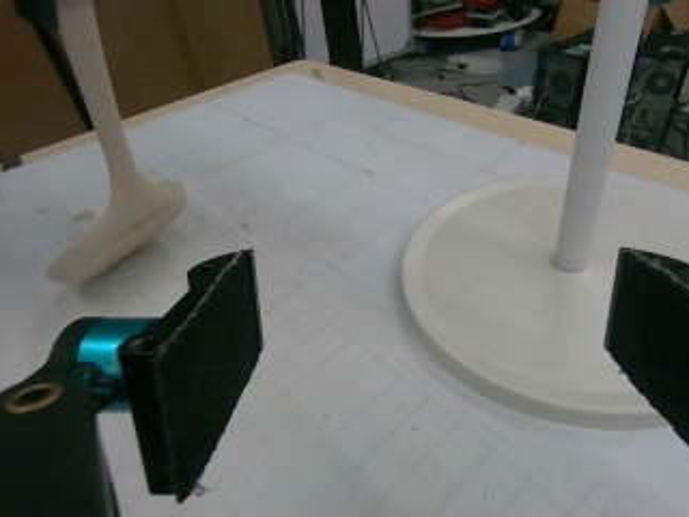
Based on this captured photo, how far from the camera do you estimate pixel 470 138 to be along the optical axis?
442mm

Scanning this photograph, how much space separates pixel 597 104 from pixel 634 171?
0.206 metres

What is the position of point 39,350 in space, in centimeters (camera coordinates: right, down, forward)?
(-18.6, 5.6, 30.4)

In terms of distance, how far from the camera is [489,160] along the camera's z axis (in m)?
0.405

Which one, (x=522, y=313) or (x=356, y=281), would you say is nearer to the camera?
(x=522, y=313)

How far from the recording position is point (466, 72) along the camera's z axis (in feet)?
8.047

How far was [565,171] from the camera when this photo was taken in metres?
0.373

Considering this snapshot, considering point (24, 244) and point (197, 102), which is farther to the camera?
point (197, 102)

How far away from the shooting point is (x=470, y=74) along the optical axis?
95.49 inches

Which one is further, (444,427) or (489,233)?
(489,233)

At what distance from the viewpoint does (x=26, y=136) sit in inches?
59.51

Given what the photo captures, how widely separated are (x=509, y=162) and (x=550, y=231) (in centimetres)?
12.1

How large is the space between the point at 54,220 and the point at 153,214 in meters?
0.150

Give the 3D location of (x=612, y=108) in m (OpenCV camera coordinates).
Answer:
(0.125, -0.070, 0.208)

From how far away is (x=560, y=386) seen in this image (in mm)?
210

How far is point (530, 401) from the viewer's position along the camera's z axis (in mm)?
210

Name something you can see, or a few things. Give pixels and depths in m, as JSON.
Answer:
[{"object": "stand", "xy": [584, 291], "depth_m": 0.253}]

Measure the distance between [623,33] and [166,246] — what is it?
326 mm
